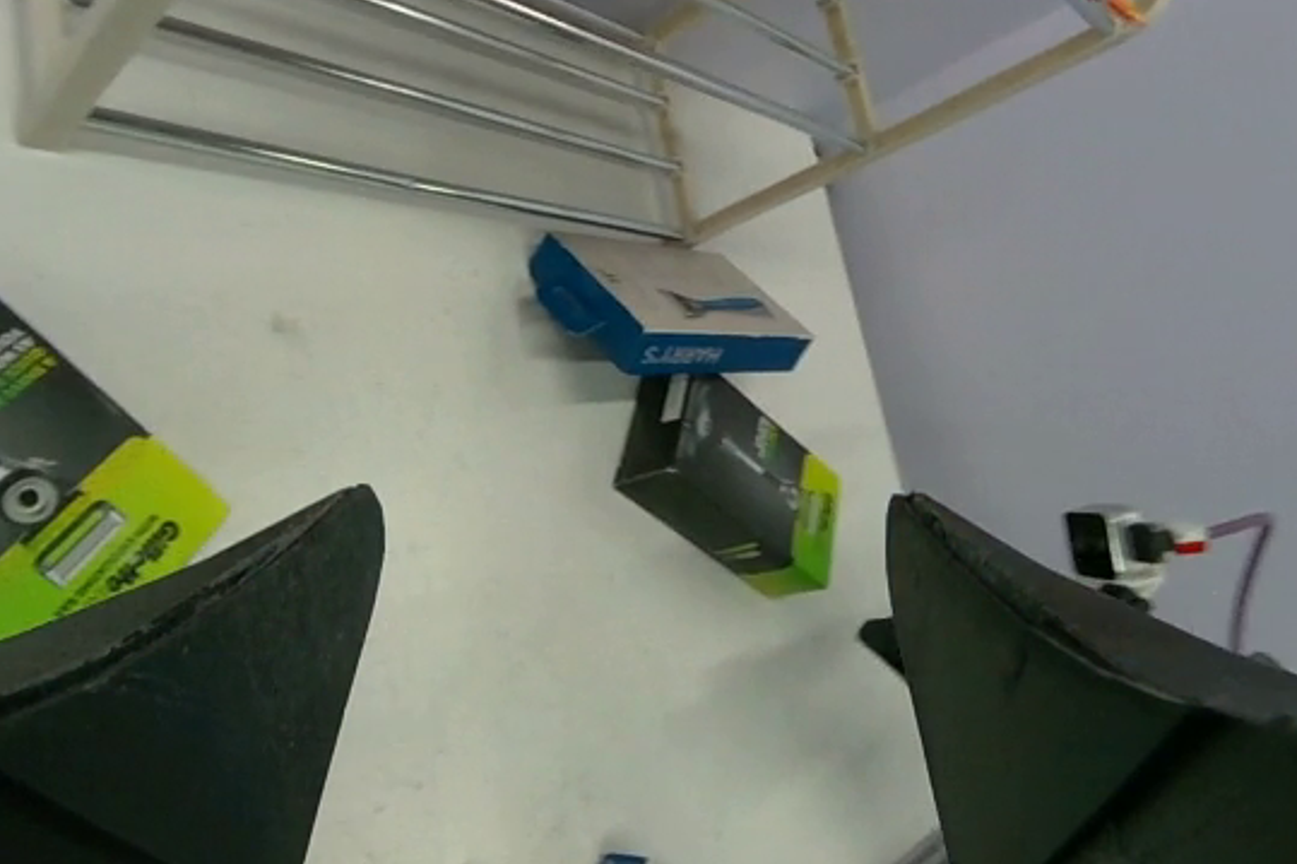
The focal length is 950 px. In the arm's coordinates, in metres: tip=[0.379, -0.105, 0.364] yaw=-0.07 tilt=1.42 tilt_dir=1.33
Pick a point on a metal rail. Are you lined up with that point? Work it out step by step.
Metal rail: pixel (104, 121)
Going straight down, the gripper lands at: (4, 705)
Gap right in the picture ≈ -0.039 m (as if seen from straight overhead; perspective puts the point's pixel right of the landing spot)
Gap up in the picture ≈ 0.248 m
Picture right, in the arm's axes = (cos(yaw), sin(yaw)) = (cos(-0.07), sin(-0.07)) = (0.998, -0.070)
Picture up, in the arm's axes = (-sin(yaw), cos(yaw)) = (0.070, 0.998)
Move = gap right * picture right + gap up * picture up = -0.039 * (0.998, -0.070) + 0.248 * (0.070, 0.998) = (-0.022, 0.250) m
Goal = tip + move = (0.379, -0.105) + (-0.022, 0.250) = (0.357, 0.145) m
Length of the move = sqrt((-0.022)^2 + 0.250^2) = 0.251 m
Lined up (within 0.02 m)? 0.251 >= 0.02, so no
